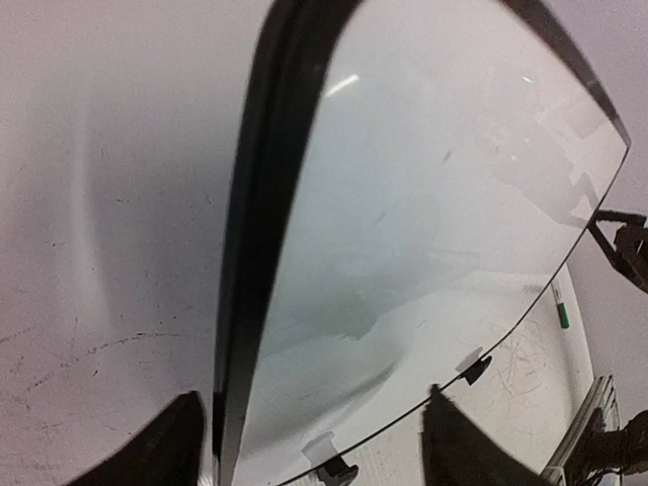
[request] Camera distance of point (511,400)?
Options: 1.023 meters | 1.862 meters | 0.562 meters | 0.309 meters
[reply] 0.309 meters
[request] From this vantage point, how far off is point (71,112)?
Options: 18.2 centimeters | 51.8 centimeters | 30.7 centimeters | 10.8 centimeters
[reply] 18.2 centimeters
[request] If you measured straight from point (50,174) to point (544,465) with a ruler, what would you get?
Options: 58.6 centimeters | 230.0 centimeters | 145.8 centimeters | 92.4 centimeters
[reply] 58.6 centimeters
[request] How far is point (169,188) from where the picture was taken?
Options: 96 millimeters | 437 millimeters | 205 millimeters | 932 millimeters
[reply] 205 millimeters
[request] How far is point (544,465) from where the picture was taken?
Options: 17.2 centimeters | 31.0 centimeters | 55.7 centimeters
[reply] 31.0 centimeters
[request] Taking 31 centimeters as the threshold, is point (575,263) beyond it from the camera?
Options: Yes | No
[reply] Yes
